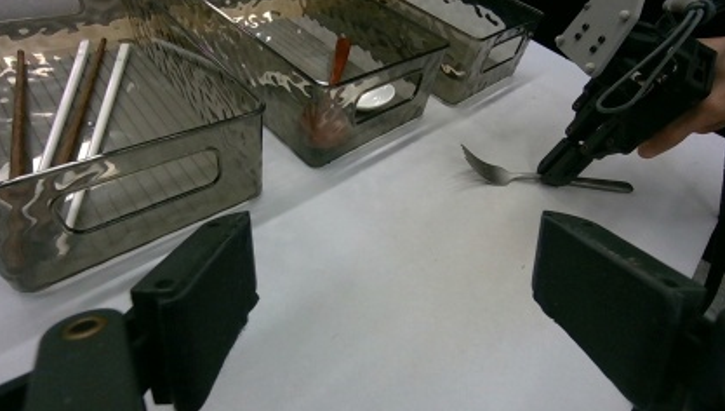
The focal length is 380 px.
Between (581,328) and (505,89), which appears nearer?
(581,328)

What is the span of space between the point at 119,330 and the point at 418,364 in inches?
7.37

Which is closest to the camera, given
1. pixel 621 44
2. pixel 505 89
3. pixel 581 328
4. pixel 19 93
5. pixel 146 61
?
pixel 581 328

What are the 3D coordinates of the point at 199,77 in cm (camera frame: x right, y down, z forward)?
(-12.6, -9.8, 29.0)

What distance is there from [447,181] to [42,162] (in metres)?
0.302

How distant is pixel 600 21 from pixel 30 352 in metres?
0.391

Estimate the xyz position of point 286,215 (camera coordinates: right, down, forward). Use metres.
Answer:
(-0.055, 0.007, 0.273)

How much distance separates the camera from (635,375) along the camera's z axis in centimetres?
6.9

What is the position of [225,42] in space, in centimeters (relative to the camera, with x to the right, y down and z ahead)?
(-11.5, -13.7, 31.6)

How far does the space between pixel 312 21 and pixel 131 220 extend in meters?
0.351

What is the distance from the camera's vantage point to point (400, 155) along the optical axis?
0.339 metres

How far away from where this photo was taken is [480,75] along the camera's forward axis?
41.1 centimetres

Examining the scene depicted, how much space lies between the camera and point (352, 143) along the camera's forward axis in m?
0.322

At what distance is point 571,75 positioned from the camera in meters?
0.517

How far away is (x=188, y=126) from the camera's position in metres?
0.312

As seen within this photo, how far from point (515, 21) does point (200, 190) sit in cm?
42.3

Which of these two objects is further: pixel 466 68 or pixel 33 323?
pixel 466 68

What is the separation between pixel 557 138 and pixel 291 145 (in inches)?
11.28

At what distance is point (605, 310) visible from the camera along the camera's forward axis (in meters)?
0.075

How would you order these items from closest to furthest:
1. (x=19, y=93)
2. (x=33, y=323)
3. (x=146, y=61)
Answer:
(x=33, y=323) < (x=19, y=93) < (x=146, y=61)

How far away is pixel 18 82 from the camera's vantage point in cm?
30.8

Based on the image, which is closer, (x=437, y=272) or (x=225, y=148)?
(x=225, y=148)

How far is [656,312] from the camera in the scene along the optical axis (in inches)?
2.52
